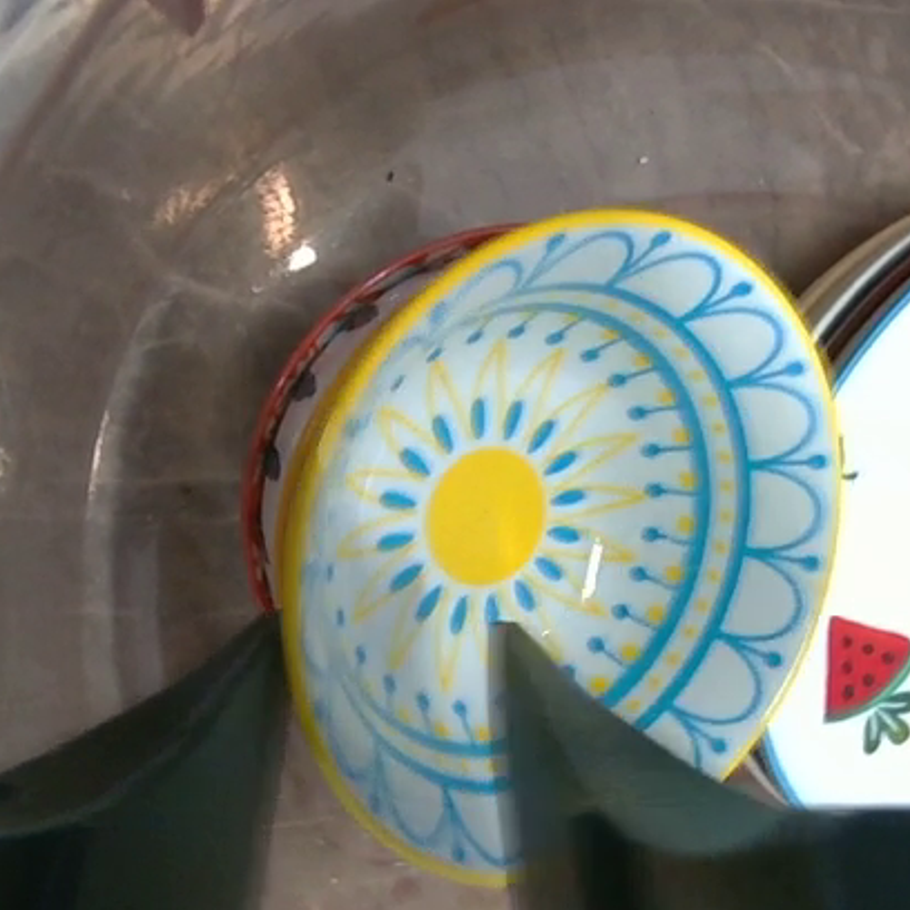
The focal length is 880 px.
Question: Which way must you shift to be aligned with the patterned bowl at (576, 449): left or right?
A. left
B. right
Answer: B.

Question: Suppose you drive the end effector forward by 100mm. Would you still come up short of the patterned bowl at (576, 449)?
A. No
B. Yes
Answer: A.

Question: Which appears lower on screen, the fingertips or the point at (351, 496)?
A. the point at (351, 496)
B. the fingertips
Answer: B.

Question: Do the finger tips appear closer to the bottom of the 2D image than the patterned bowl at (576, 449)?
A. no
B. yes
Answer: B.

